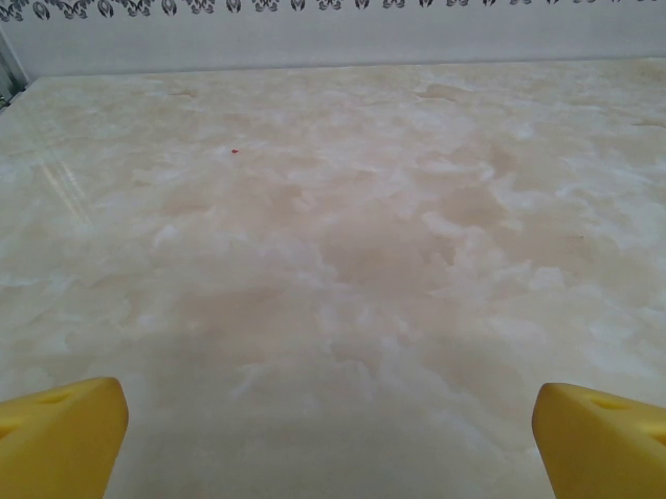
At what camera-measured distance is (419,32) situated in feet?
1.33

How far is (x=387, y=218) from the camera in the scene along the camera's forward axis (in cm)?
23.9

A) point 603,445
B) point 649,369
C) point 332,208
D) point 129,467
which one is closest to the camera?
point 603,445

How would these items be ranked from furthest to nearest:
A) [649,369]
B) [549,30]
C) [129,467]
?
[549,30] > [649,369] > [129,467]

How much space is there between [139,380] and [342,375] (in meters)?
0.09

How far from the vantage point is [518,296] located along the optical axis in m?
0.20

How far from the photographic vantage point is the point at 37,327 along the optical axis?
191 millimetres

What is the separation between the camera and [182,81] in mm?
367

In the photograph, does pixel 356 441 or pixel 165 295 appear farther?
pixel 165 295

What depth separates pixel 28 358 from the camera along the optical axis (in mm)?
180

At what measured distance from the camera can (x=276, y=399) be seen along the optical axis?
0.17 meters

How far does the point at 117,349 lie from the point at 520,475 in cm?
17.2

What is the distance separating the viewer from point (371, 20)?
1.298 ft

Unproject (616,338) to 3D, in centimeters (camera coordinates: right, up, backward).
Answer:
(12.6, -4.0, -18.4)

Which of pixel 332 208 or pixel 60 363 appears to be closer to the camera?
pixel 60 363

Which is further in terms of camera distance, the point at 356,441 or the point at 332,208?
the point at 332,208

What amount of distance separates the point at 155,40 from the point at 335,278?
1.118 feet

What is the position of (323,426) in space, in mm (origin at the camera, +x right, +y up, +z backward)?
(-4, -69, -159)

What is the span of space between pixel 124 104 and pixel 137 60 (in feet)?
0.33

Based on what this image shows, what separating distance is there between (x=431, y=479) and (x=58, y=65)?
0.49 metres

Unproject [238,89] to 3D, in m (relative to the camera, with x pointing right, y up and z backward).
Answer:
(-0.082, 0.138, -0.354)

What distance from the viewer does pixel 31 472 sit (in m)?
0.07

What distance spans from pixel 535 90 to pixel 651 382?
259 millimetres
